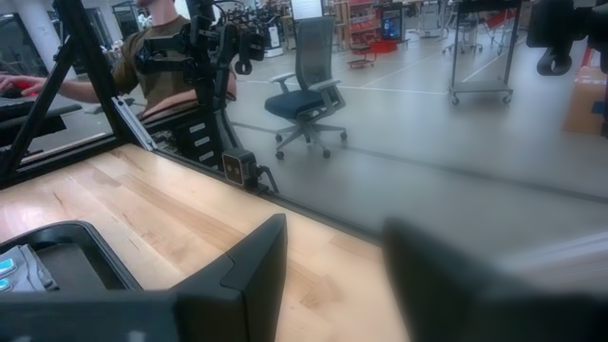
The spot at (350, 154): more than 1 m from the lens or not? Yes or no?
yes
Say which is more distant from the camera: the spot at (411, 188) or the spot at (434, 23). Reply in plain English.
Of the spot at (411, 188) and the spot at (434, 23), the one sitting further away is the spot at (434, 23).
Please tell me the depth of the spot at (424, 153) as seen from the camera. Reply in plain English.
The estimated depth of the spot at (424, 153) from the camera is 2.31 m.
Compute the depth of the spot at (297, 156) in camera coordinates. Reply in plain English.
The camera's distance to the spot at (297, 156) comes out to 2.51 m.
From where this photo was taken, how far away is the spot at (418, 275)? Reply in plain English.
The spot at (418, 275) sits 0.08 m from the camera.
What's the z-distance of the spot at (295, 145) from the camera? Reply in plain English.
Along the camera's viewing axis, the spot at (295, 145) is 2.70 m out.
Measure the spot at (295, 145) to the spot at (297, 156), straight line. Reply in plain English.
The distance of the spot at (295, 145) from the spot at (297, 156) is about 0.22 m.
